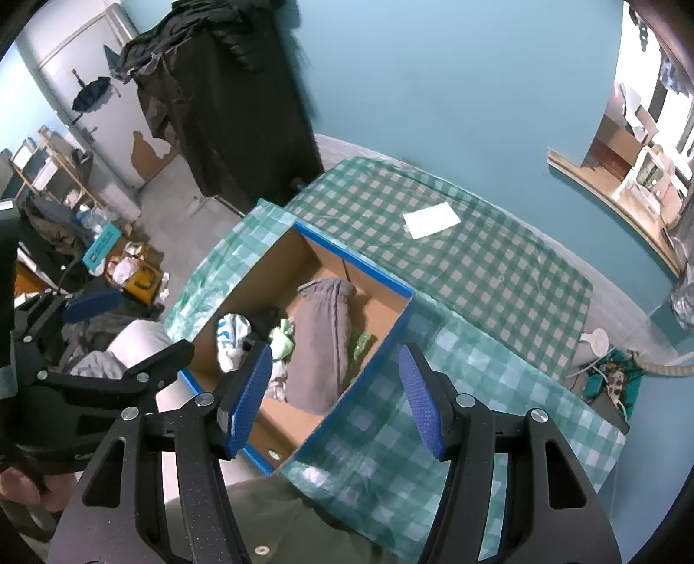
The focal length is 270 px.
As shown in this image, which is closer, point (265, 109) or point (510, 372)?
point (510, 372)

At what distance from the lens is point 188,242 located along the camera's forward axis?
1602 mm

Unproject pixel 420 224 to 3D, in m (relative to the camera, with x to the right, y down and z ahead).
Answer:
(0.298, -0.200, 0.904)

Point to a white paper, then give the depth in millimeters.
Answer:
[432,218], 896 millimeters

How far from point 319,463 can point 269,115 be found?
114.1cm

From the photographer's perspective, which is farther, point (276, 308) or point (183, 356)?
point (276, 308)

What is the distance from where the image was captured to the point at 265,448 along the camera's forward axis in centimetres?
31.8

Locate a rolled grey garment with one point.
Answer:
(321, 343)

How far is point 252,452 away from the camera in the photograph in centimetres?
28.1

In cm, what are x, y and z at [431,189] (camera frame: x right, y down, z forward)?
(36.5, -34.9, 93.8)

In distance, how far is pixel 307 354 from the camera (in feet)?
1.24

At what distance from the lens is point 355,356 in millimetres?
398

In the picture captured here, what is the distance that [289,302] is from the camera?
48.0 centimetres

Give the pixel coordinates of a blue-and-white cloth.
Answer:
(232,334)

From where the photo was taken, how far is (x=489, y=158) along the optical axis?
686mm

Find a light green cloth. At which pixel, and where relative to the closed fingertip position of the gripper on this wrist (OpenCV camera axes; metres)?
[282, 343], offset (-0.080, 0.056, 0.255)

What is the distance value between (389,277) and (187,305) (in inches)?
16.64

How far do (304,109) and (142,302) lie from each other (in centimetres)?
146.0

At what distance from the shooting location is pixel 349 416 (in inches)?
14.81

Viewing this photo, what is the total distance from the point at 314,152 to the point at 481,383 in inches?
49.98

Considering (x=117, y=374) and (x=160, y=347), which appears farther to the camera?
(x=160, y=347)
